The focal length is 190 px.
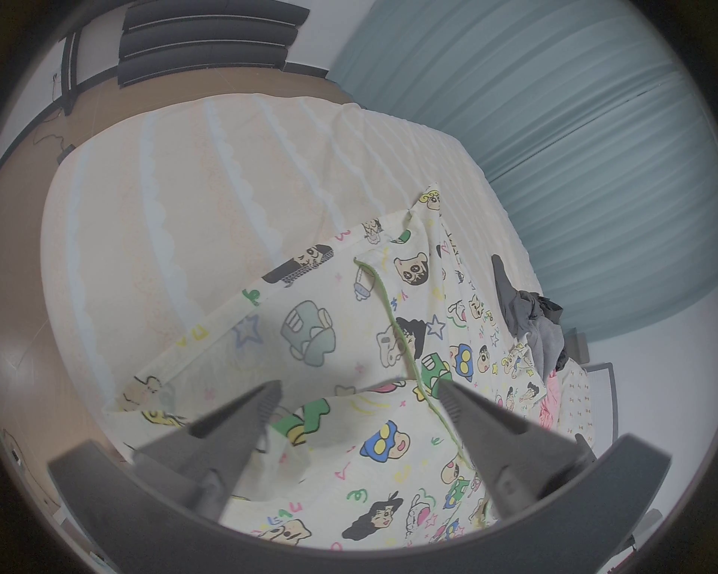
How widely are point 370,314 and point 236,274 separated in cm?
11.5

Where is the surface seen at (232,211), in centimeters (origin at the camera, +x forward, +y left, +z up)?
(13.6, 10.4, 6.2)

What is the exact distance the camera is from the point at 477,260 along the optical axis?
382 mm

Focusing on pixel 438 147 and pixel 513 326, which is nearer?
pixel 513 326

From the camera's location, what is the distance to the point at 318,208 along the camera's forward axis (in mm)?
187

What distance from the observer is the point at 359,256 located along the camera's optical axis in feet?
0.635

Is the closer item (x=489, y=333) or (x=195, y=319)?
(x=195, y=319)

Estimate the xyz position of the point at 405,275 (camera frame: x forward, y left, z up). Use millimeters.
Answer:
(212, -52, 13)

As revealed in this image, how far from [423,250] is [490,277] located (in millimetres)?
290

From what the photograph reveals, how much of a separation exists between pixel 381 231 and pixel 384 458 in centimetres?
23.7

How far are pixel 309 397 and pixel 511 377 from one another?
1.370 feet

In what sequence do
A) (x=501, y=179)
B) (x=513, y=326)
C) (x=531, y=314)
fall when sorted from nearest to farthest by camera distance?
(x=513, y=326) < (x=531, y=314) < (x=501, y=179)

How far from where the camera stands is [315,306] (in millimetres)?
154

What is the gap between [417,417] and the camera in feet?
0.530

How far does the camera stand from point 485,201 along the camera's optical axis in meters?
0.630

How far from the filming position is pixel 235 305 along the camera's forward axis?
120 mm

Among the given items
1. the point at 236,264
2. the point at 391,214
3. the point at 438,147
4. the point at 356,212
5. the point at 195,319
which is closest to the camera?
the point at 195,319

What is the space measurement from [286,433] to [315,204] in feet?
0.641

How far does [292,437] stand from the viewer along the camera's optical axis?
9.8 centimetres

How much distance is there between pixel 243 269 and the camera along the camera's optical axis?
0.130m

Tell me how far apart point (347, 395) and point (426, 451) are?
0.391ft

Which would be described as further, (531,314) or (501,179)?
(501,179)

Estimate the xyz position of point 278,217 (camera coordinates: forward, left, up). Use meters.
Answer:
(0.159, 0.071, 0.061)
